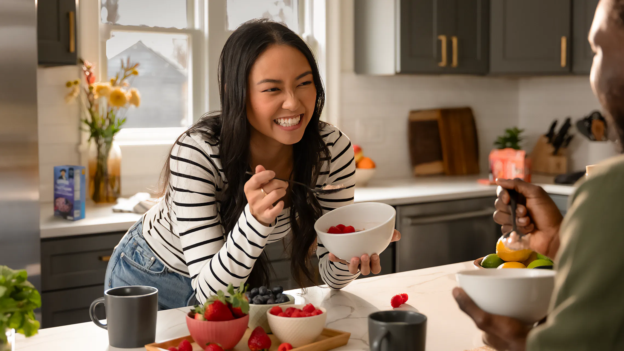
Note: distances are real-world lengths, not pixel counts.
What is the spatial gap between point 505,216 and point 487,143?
3.34 meters

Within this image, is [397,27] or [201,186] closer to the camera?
[201,186]

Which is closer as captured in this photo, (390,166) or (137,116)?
(137,116)

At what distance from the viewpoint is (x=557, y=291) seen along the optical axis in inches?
20.8

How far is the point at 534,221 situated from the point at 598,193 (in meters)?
0.65

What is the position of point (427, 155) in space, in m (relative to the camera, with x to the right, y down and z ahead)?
(0.79, -0.13, 3.97)

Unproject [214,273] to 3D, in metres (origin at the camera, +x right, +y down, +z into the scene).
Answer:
(-0.23, 0.23, 1.38)

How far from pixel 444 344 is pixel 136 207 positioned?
5.86ft

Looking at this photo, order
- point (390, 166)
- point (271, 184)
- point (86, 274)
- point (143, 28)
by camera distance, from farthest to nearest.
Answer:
1. point (390, 166)
2. point (143, 28)
3. point (86, 274)
4. point (271, 184)

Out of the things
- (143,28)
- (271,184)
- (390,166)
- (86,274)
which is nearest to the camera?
(271,184)

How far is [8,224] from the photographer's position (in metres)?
2.13

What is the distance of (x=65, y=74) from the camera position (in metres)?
2.90

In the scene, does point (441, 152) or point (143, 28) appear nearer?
point (143, 28)

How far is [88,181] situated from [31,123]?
2.71 ft

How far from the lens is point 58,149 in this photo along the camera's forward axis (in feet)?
9.59

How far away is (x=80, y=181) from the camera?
8.27ft

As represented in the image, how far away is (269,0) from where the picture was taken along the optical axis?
3.56 metres

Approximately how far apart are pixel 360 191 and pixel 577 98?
178 centimetres

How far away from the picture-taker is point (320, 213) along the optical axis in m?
1.69

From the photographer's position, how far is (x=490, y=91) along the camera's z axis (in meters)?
4.29

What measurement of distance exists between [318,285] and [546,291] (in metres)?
0.93

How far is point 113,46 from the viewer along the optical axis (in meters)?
3.12

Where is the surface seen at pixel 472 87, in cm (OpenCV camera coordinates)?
(115, -63, 420)
